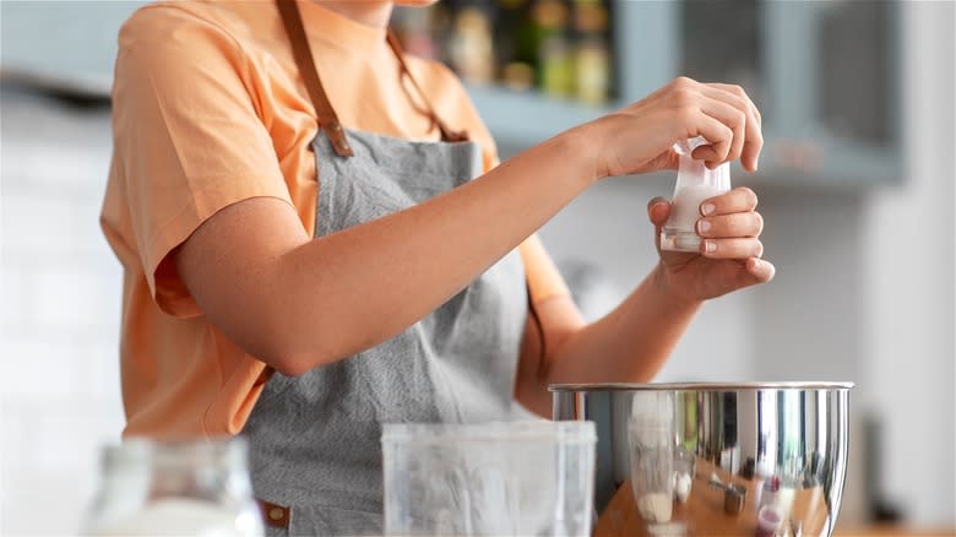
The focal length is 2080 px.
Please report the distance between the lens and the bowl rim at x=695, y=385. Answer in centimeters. Around 147.5 cm.
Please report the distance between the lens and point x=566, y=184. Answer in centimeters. Around 153.7 cm.
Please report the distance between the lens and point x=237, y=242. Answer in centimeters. Around 156.0 cm.
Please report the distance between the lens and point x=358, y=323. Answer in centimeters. Around 152.7 cm.
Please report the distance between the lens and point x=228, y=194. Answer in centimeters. Around 156.6 cm.
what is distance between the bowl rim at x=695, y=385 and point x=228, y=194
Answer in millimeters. That's roughly 380 mm.
